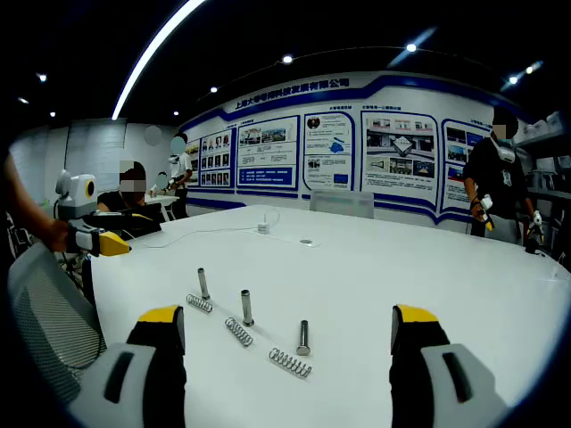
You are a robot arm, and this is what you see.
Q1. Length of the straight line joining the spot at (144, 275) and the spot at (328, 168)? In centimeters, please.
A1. 224.0cm.

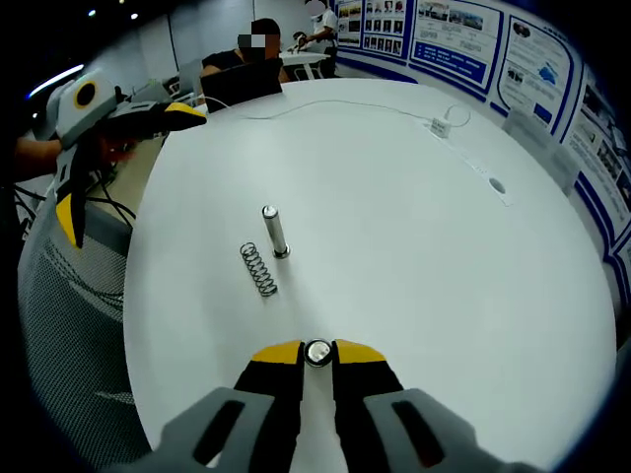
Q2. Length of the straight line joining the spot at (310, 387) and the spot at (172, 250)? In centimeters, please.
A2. 19.9cm.

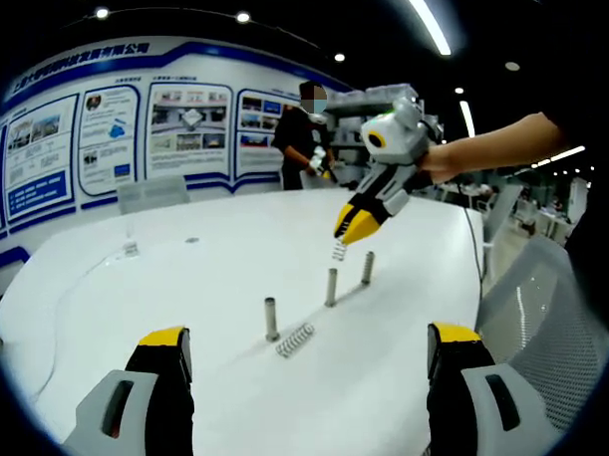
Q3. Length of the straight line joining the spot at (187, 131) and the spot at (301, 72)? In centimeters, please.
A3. 182.1cm.

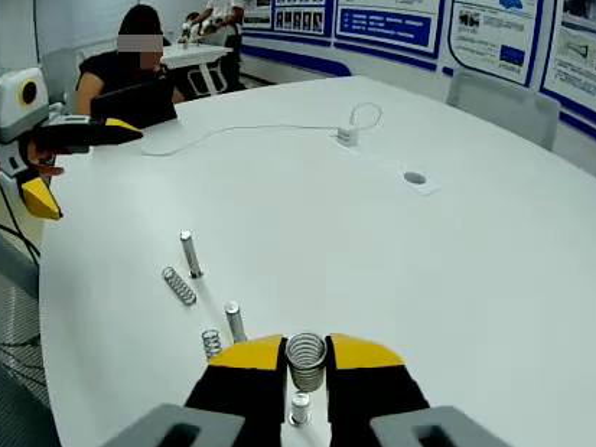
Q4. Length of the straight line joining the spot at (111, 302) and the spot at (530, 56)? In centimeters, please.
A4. 225.0cm.

